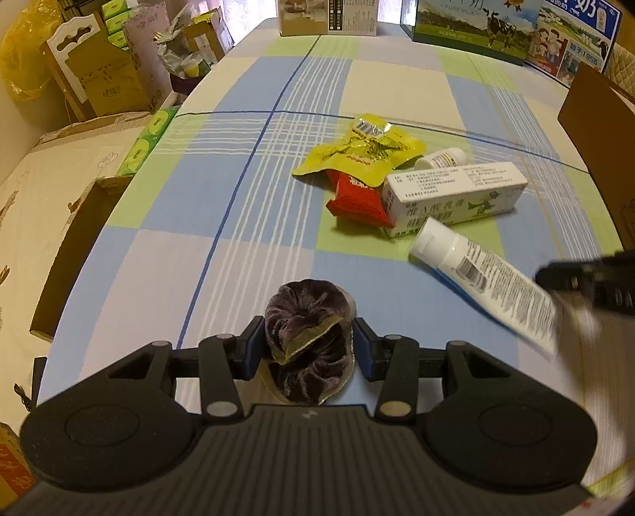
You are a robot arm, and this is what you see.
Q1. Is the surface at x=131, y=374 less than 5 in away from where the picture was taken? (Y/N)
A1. Y.

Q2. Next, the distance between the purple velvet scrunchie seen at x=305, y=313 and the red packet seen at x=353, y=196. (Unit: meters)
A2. 0.086 m.

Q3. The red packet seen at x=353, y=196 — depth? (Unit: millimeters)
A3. 187 mm.

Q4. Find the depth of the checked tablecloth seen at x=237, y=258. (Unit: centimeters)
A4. 19.8 cm.

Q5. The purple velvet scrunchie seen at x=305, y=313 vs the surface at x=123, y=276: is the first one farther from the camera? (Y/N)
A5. N.

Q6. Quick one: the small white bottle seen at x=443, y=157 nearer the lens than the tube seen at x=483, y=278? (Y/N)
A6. N.

